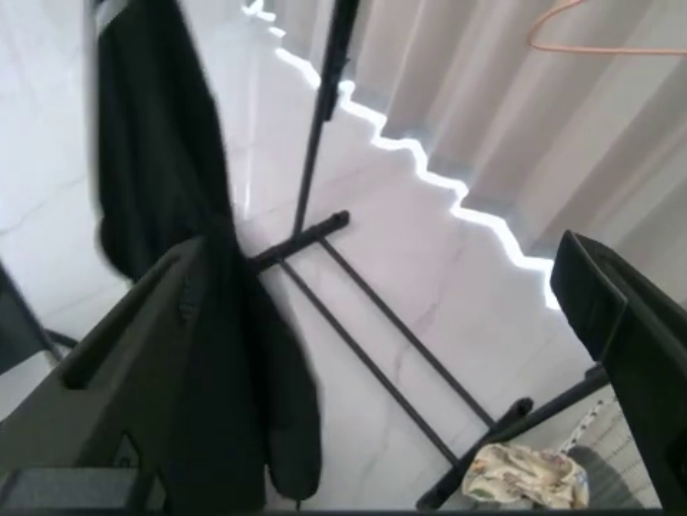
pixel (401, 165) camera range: 5.2 ft.
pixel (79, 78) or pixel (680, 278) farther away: Pixel (79, 78).
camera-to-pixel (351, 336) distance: 3.9 ft.
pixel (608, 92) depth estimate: 3.4 ft.
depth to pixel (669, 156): 3.3 ft.
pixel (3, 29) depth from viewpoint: 5.0 ft.
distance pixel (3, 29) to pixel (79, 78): 1.1 ft.
